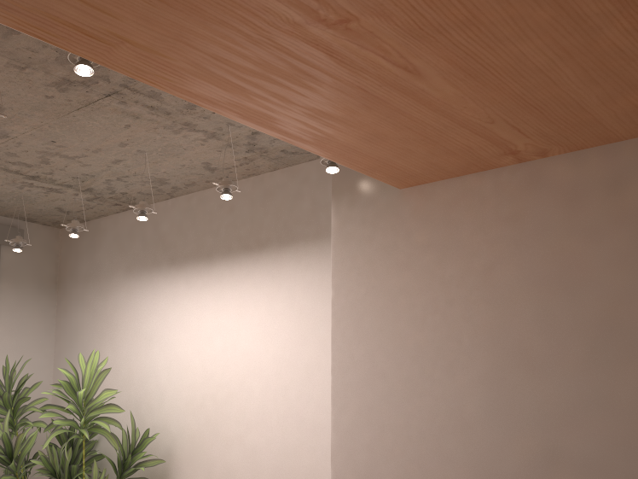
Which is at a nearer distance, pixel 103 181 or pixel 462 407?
pixel 462 407

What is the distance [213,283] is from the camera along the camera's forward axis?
583cm

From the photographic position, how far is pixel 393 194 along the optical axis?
13.1ft

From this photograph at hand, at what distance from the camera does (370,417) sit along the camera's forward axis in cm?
383

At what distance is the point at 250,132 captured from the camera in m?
4.87

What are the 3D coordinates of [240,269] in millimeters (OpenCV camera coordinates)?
(-588, 226, 5660)

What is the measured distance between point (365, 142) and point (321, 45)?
0.88m

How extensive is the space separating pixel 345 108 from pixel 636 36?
105cm

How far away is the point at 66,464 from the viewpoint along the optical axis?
18.0ft

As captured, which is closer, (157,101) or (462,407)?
(462,407)

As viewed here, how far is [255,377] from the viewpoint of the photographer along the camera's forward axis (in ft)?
17.6

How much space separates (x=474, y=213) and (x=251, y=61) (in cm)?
154

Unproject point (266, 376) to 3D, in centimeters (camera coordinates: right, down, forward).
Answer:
(-38, 98, 530)

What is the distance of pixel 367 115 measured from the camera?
3017 mm

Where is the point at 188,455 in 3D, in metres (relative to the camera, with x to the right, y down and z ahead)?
(-1.01, 1.66, 5.67)

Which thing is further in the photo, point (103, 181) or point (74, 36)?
point (103, 181)

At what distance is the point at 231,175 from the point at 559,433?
10.9ft

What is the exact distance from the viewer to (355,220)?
162 inches

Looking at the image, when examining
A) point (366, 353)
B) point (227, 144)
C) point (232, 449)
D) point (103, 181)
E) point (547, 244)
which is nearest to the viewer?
point (547, 244)

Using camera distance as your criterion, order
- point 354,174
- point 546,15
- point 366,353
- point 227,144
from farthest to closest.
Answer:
1. point 227,144
2. point 354,174
3. point 366,353
4. point 546,15

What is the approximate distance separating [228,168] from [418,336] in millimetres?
2390

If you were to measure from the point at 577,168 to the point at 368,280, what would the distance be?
1.20 meters

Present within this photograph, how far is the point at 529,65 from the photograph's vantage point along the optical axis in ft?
8.51
